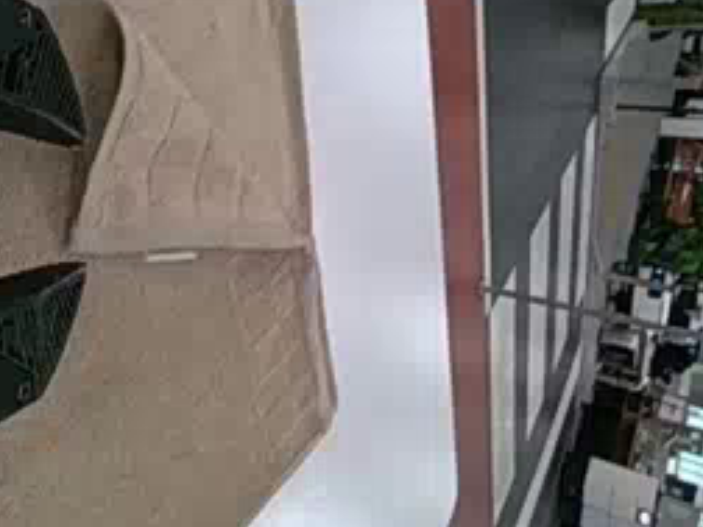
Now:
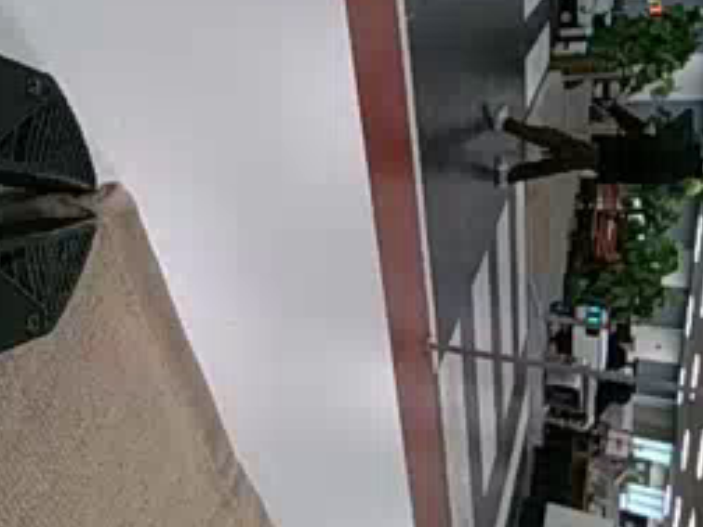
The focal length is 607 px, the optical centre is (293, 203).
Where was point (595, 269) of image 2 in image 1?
[665, 231]
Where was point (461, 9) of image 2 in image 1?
out of view
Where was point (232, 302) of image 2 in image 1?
[327, 140]
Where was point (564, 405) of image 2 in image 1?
[618, 364]
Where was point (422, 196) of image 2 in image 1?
[486, 142]
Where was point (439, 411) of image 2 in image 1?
[488, 353]
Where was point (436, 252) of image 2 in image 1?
[497, 199]
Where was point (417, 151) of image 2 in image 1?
[484, 96]
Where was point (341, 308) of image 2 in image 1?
[403, 172]
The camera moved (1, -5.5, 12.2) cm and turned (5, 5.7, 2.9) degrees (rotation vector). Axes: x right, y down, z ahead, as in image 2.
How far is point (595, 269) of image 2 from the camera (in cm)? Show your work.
Match in image 1: (665, 231)
Lens distortion: small
With the camera's turn undone = (665, 231) rotated by (-5, -5.7, -2.9) degrees = (591, 265)
Parallax in x = 591 − 595 = -4 px, too small to triangulate
Depth ≈ 1033.5 cm
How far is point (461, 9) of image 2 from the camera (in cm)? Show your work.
Match in image 1: out of view, so can't triangulate
Depth ≈ 401.1 cm
